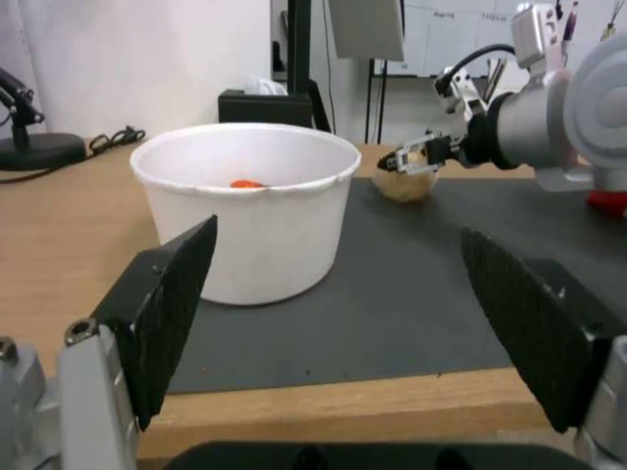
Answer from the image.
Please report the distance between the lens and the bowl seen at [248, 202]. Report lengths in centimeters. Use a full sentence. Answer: The z-distance from the camera to the bowl seen at [248, 202] is 24.1 centimeters.
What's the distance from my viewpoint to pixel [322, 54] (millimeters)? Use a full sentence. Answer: The distance from the camera to pixel [322, 54] is 2816 millimeters.
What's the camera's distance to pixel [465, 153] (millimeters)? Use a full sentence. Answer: Pixel [465, 153] has a depth from the camera of 419 millimeters.
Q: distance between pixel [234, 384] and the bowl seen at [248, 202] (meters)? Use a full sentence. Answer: The vector from pixel [234, 384] to the bowl seen at [248, 202] has a length of 0.102 meters.
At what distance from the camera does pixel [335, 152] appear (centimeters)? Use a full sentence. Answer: From the viewpoint of this photo, pixel [335, 152] is 38.8 centimeters away.
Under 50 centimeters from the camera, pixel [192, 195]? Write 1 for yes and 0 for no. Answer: 1
